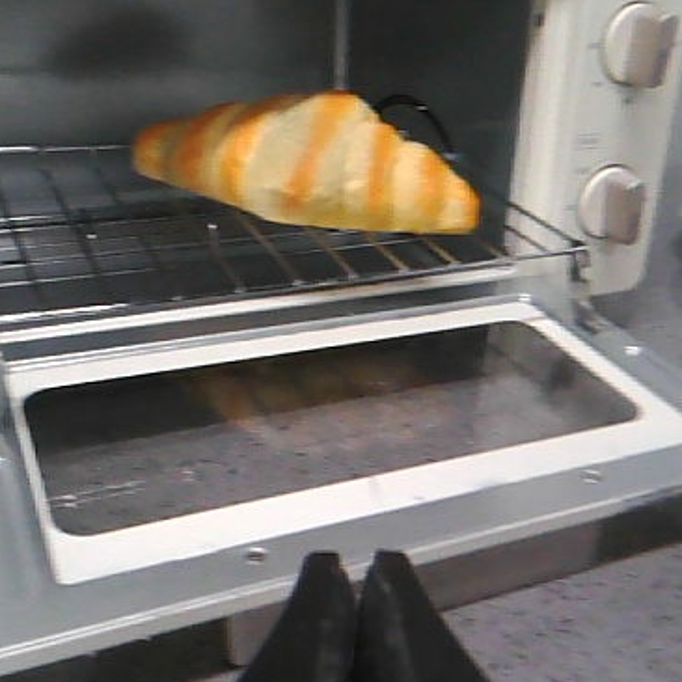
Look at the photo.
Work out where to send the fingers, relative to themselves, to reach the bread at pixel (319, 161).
left 0.4 in, up 0.6 in, forward 11.2 in
